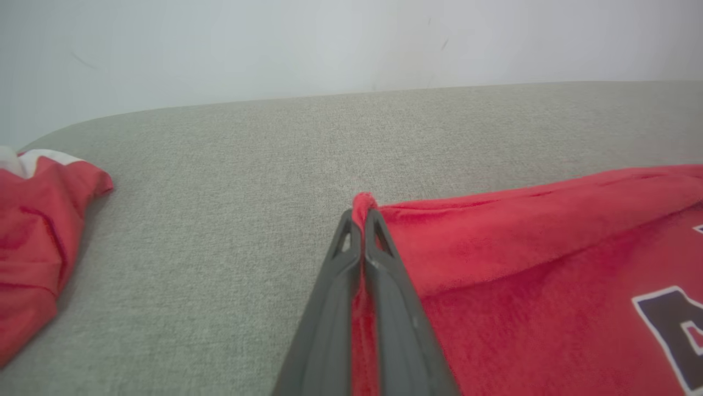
Prompt: I'd like the distance from the camera to the surface at x=394, y=161. In inches, please. Roughly is fine.
Response: The distance between the lens and the surface at x=394, y=161 is 8 in.

Prompt: Tell me the distance between the camera and the surface at x=340, y=91. In inches, please. Roughly is fine.
Response: The surface at x=340, y=91 appears at a camera distance of 18 in.

Prompt: Identify whichever of the surface at x=366, y=102 and the surface at x=481, y=121 lies farther from the camera.
Response: For the surface at x=366, y=102 versus the surface at x=481, y=121, the deeper object is the surface at x=366, y=102.

Prompt: distance between the surface at x=312, y=50 and the surface at x=425, y=166, in inches? Roughly is fine.
Response: The real-world distance between the surface at x=312, y=50 and the surface at x=425, y=166 is approximately 13 in.

Prompt: Could you estimate how far the surface at x=216, y=16 is from the camera, in inches? Roughly is fine.
Response: Relative to the camera, the surface at x=216, y=16 sits at a depth of 15 in.

Prompt: What distance separates the surface at x=425, y=166 from the camera, in inches? Roughly is fine.
Response: The distance from the camera to the surface at x=425, y=166 is 8 in.

Prompt: the depth at the surface at x=312, y=50, in inches? Roughly is fine.
Response: The distance from the camera to the surface at x=312, y=50 is 17 in.

